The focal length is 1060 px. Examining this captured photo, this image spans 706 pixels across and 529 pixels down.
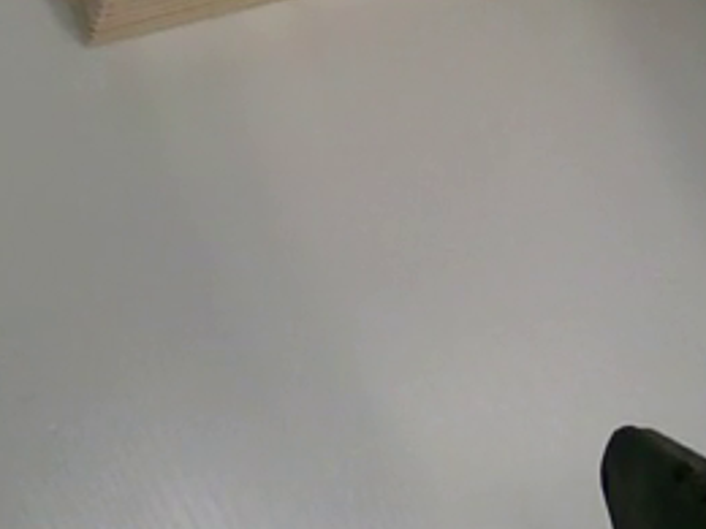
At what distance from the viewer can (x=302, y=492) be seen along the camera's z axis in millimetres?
426

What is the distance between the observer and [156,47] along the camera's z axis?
458 millimetres

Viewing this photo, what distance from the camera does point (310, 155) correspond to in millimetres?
470

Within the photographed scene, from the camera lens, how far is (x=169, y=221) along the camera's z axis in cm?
43.8

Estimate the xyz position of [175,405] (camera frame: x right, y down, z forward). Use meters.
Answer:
(-0.071, 0.056, 0.417)

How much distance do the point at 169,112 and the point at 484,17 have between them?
171mm

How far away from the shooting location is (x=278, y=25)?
483mm

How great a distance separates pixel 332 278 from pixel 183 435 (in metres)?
0.095

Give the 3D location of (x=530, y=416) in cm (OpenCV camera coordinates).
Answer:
(7.9, 6.8, 47.4)

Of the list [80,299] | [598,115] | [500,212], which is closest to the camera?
[80,299]

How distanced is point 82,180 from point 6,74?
0.053 meters

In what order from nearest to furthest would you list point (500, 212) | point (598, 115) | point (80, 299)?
point (80, 299)
point (500, 212)
point (598, 115)

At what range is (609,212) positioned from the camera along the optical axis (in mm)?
522

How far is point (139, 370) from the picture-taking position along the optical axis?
416mm

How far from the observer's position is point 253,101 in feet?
1.535

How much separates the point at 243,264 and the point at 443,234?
0.097m

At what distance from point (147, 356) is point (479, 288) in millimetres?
155

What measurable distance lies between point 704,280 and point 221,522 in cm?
27.3

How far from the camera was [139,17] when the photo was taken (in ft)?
1.432

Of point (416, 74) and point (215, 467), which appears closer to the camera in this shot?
point (215, 467)

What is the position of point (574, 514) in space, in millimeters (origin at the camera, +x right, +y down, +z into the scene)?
(98, 111, 469)

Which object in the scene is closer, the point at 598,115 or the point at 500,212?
the point at 500,212

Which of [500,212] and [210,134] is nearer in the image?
[210,134]
